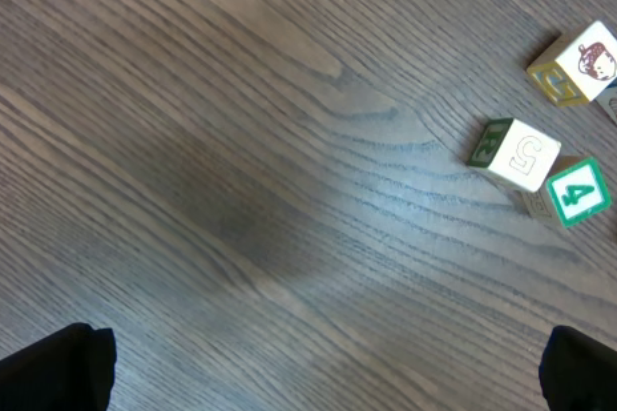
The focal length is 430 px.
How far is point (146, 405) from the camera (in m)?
0.261
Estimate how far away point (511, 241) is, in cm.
26.2
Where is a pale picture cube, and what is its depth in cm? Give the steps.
Pixel: (515, 154)
Opposite edges: (482, 136), (548, 171)
Size in the image = √((548 − 482)² + (171 − 136)²) = 75 px
Actual size ≈ 3.9 cm
Distance = focal length × actual size ÷ size in the image = 430 × 3.9 ÷ 75 = 22.4 cm
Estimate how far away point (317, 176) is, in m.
0.251
